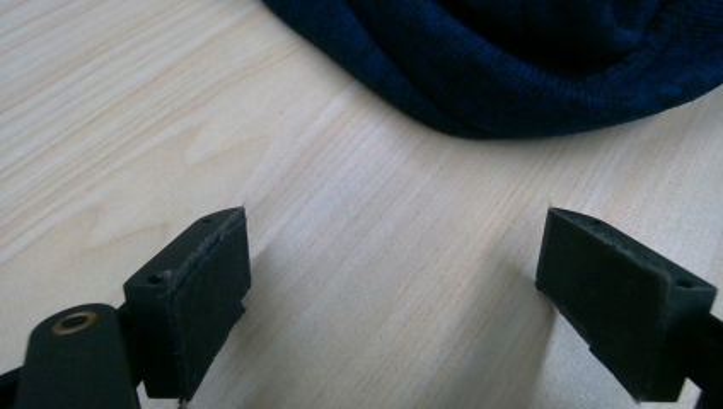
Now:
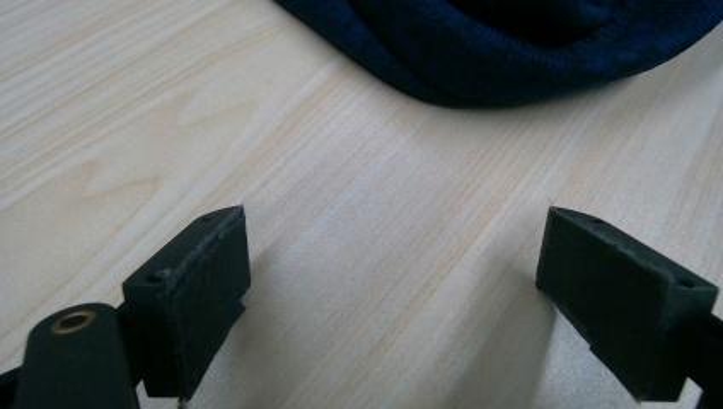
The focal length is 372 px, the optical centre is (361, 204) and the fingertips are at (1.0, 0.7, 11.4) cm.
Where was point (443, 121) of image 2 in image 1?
[468, 155]
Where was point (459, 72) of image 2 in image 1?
[487, 105]
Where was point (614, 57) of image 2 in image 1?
[657, 92]
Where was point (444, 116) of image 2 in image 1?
[469, 150]
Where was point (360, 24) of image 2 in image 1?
[379, 52]
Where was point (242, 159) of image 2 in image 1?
[256, 201]
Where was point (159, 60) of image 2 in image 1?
[163, 89]
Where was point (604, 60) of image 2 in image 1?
[646, 96]
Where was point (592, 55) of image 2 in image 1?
[633, 91]
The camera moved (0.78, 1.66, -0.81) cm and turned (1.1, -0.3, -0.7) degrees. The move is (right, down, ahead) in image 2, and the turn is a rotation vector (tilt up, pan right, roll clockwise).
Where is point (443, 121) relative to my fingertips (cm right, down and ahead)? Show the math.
Match in image 1: (468, 155)
Lens distortion: small
Without the rotation = (468, 155) rotated by (-1.1, 0.3, 0.7) degrees = (470, 163)
Parallax in y = 163 − 121 = 42 px
Pixels from centre = 163 − 204 = -41 px
Depth = (focal length × move down − pixels from centre × move ahead) / parallax = (372 × 1.66 − (-41) × (-0.81)) / 42 = (617.52 − 33.21) / 42 = 584.31 / 42 = 13.9 cm
Right of the camera = (x − centre x) × depth / focal length = (443 − 361) × 13.9 / 372 = 3.1 cm
Down from the camera = (y − centre y) × depth / focal length = (121 − 204) × 13.9 / 372 = -3.1 cm
Offset = (right, down, depth) − fingertips = (3.1, -3.1, 13.9) − (1.0, 0.7, 11.4) = (2.1, -3.8, 2.5) cm
Between the fingers? no
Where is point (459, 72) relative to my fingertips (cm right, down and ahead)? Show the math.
Match in image 1: (487, 105)
Lens distortion: small
Without the rotation = (487, 105) rotated by (-1.1, 0.3, 0.7) degrees = (490, 114)
Parallax in y = 114 − 72 = 42 px
Pixels from centre = 114 − 204 = -90 px
Depth = (focal length × move down − pixels from centre × move ahead) / parallax = (372 × 1.66 − (-90) × (-0.81)) / 42 = (617.52 − 72.9) / 42 = 544.62 / 42 = 13.0 cm
Right of the camera = (x − centre x) × depth / focal length = (459 − 361) × 13.0 / 372 = 3.4 cm
Down from the camera = (y − centre y) × depth / focal length = (72 − 204) × 13.0 / 372 = -4.6 cm
Offset = (right, down, depth) − fingertips = (3.4, -4.6, 13.0) − (1.0, 0.7, 11.4) = (2.4, -5.3, 1.6) cm
Between the fingers? no
